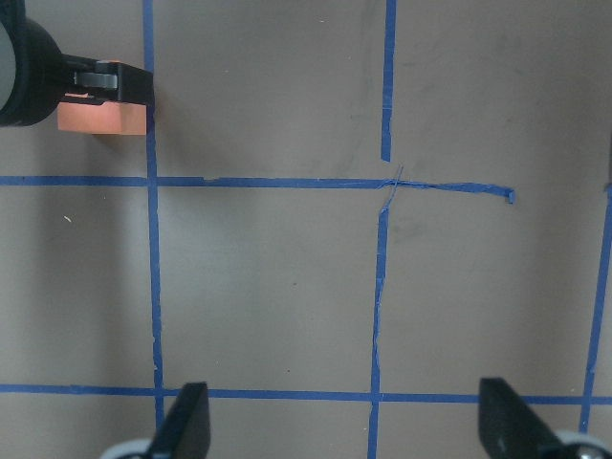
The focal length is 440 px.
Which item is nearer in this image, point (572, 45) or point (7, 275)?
point (572, 45)

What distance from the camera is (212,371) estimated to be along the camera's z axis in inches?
20.15

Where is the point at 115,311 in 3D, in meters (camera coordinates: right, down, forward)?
(-0.218, 0.092, 0.503)

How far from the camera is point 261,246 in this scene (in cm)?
48.7

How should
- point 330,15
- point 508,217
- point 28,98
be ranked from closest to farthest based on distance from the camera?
point 28,98 < point 330,15 < point 508,217

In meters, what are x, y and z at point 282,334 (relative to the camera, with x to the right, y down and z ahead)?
(-0.029, 0.118, 0.503)

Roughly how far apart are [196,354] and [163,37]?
1.127 feet

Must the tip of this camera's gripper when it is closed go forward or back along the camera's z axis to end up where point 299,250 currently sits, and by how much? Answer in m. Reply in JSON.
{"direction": "forward", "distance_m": 0.327}

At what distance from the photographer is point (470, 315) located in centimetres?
49.5

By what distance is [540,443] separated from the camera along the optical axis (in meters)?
0.110

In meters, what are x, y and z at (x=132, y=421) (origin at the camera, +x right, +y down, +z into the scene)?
(-0.207, 0.226, 0.524)

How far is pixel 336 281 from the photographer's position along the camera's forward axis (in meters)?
0.492

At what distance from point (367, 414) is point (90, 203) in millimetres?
392

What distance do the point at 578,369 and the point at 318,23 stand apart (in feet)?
1.556

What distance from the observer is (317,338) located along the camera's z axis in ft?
1.650

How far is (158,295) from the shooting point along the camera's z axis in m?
0.498

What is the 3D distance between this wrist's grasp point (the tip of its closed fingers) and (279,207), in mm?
333

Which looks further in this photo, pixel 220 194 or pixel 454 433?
pixel 454 433

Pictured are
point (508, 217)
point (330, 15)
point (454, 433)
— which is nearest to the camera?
point (330, 15)

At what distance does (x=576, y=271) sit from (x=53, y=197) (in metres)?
0.575

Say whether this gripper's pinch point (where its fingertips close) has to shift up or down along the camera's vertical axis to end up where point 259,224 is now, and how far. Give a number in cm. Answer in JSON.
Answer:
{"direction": "up", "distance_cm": 6.3}

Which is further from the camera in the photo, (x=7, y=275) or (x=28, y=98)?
(x=7, y=275)

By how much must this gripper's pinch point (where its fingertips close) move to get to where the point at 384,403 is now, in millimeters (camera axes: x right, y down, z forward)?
(77, 143, 353)

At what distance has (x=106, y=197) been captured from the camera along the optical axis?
1.577 ft

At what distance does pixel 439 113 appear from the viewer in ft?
1.513

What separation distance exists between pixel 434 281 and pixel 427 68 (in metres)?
0.226

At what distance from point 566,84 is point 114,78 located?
0.432m
